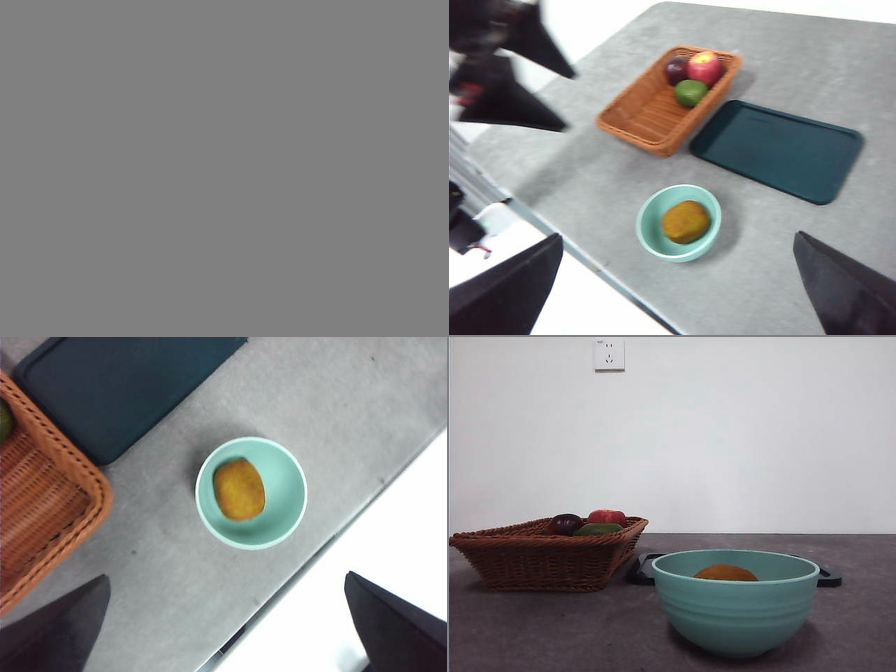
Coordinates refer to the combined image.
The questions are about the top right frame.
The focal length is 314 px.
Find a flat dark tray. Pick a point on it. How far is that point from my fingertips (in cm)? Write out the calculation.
Where the fingertips would meet: at (680, 241), depth ≈ 12.3 cm
Flat dark tray: at (777, 149), depth ≈ 55.5 cm
Ahead = object depth − fingertip depth = 55.5 − 12.3 = 43.2 cm
Right of the fingertips ≈ 17.4 cm
Down from the fingertips ≈ -6.1 cm
Total distance = √(ahead² + right² + down²) = √(43.2² + 17.4² + (-6.1)²) = 47.0 cm
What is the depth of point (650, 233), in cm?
47.0
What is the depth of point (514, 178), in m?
0.663
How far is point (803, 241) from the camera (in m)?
0.113
